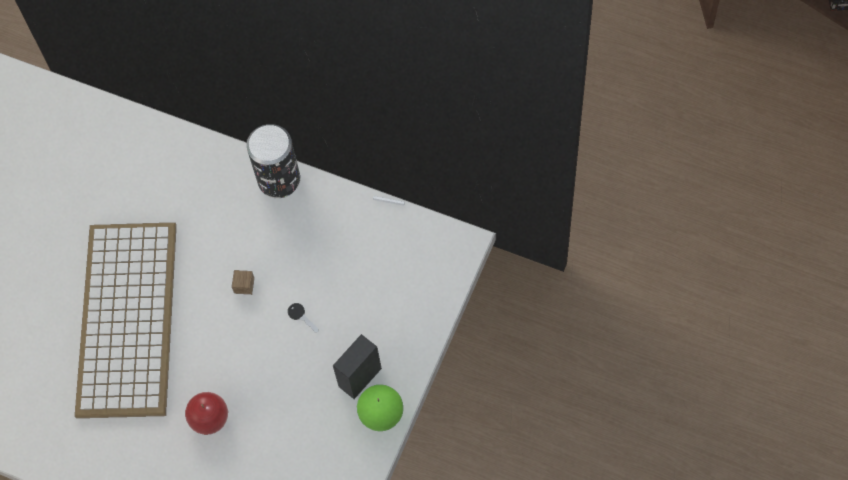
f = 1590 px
| the spot at pixel column 551, row 205 depth from viewpoint | 3.07 meters. |
| the can @ column 273, row 161 distance to camera | 2.30 meters. |
| range offset the spot at pixel column 175, row 40 behind the block @ column 243, row 282 | 0.78 meters. |
| the spot at pixel column 173, row 281 depth (from camera) | 2.36 meters. |
